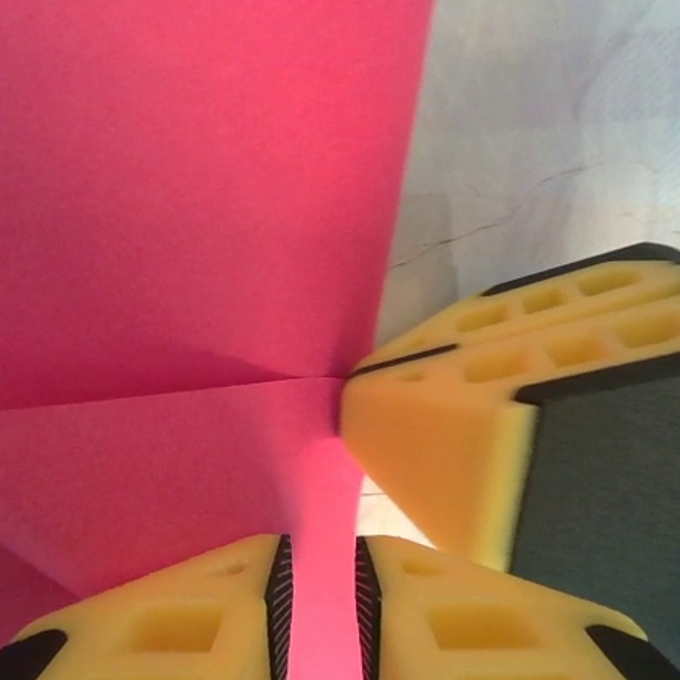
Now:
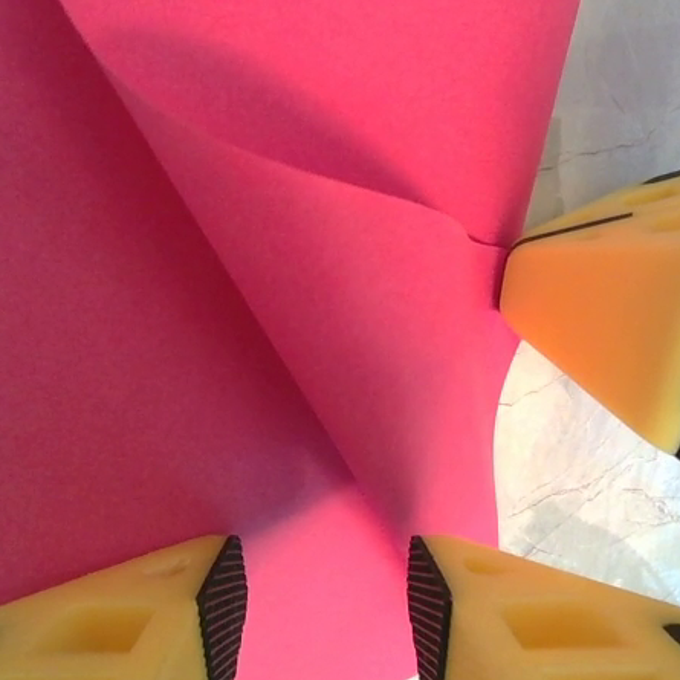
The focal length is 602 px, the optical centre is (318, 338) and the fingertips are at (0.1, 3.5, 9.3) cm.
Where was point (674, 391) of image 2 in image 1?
[489, 539]
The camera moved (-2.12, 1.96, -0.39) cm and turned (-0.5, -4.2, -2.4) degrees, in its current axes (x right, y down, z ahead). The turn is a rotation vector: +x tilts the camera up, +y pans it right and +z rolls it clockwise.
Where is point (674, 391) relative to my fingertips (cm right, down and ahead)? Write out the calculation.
In image 1: (489, 539)
Lens distortion: small
Without the rotation = (489, 539) rotated by (0.5, 4.2, 2.4) degrees = (528, 546)
Shift in y = 546 - 391 = 155 px
Pixels from centre = 546 - 338 = 208 px
Depth = (focal length * move down - pixels from centre * move ahead) / shift = (602 * 1.96 - 208 * (-0.39)) / 155 = (1179.92 - (-81.12)) / 155 = 1261.04 / 155 = 8.1 cm
Right of the camera = (x - centre x) * depth / focal length = (674 - 318) * 8.1 / 602 = 4.8 cm
Down from the camera = (y - centre y) * depth / focal length = (391 - 338) * 8.1 / 602 = 0.7 cm
From the fingertips = (right, down, depth) - fingertips = (4.8, 0.7, 8.1) - (0.1, 3.5, 9.3) = (4.7, -2.8, -1.2) cm
Is that point where the fingertips would close? no
